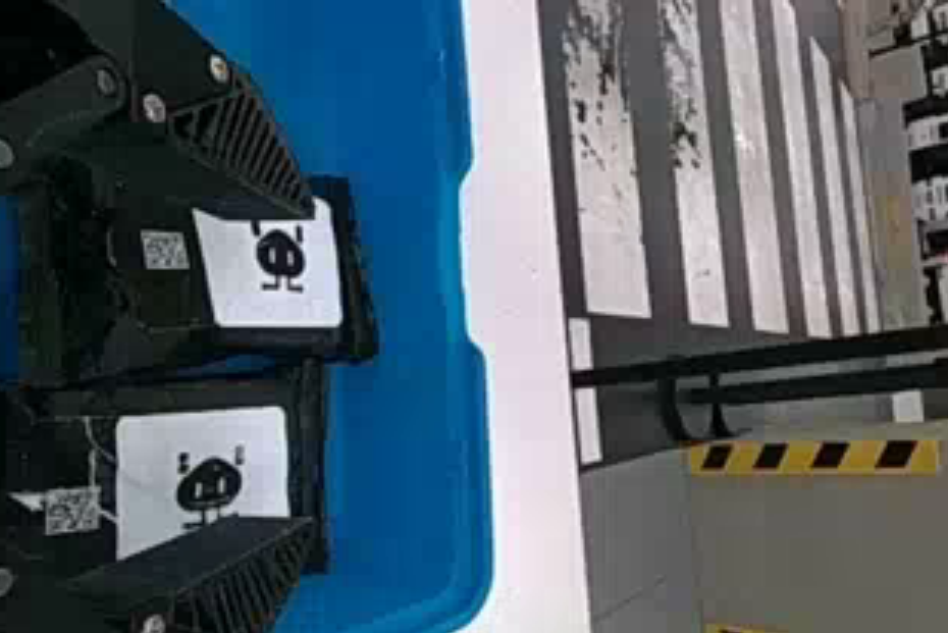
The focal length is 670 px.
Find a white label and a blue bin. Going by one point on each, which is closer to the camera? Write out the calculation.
White label: pixel (200, 460), depth ≈ 23.4 cm
Blue bin: pixel (353, 65), depth ≈ 32.3 cm
Comparison: 23.4 < 32.3
Closer: white label
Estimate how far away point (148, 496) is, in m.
0.218
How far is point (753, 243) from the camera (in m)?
3.271
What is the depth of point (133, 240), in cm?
21.2
